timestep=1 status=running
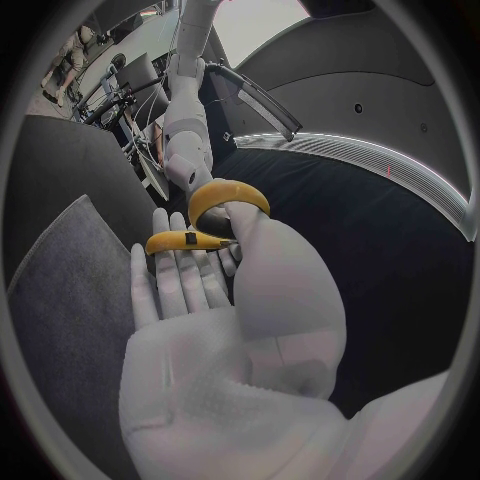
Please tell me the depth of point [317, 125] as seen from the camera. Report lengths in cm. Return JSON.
{"result_cm": 107.0}

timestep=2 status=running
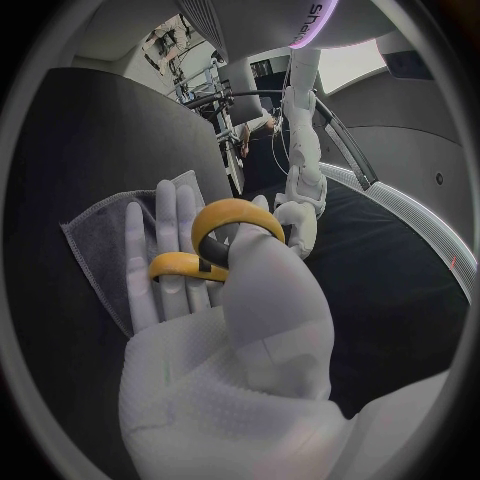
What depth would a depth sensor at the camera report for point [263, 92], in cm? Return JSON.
{"result_cm": 58.8}

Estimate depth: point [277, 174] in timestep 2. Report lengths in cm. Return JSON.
{"result_cm": 234.7}

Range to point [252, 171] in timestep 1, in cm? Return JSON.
{"result_cm": 166.7}

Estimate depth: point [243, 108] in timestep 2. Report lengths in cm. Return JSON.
{"result_cm": 105.9}

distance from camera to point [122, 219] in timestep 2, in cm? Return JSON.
{"result_cm": 12.3}

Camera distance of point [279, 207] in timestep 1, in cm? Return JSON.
{"result_cm": 111.9}

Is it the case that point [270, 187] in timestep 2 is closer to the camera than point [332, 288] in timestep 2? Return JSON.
{"result": false}

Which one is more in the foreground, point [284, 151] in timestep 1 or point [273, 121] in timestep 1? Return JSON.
{"result": "point [273, 121] in timestep 1"}

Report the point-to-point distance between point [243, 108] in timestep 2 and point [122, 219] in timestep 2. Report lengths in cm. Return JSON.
{"result_cm": 137.4}

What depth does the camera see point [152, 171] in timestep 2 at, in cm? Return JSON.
{"result_cm": 18.7}

